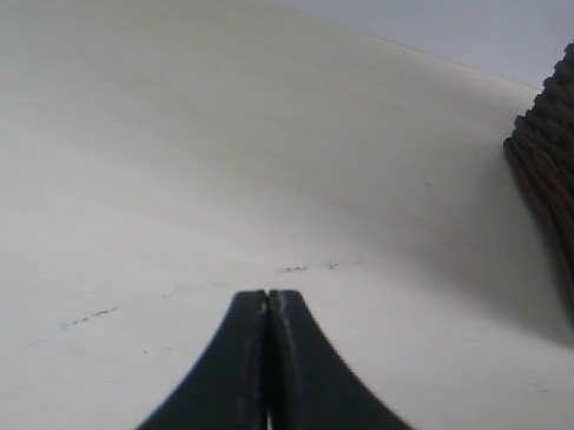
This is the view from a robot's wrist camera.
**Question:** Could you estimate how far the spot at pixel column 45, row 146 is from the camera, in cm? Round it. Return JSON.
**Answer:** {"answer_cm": 36}

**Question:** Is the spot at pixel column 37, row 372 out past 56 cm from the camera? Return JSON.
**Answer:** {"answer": false}

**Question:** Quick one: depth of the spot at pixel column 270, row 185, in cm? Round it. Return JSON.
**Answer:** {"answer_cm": 39}

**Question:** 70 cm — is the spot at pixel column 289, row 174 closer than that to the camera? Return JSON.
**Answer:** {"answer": true}

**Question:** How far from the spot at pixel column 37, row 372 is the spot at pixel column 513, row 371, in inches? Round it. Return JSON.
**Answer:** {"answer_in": 10}

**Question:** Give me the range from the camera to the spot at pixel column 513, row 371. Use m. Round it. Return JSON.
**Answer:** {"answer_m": 0.34}

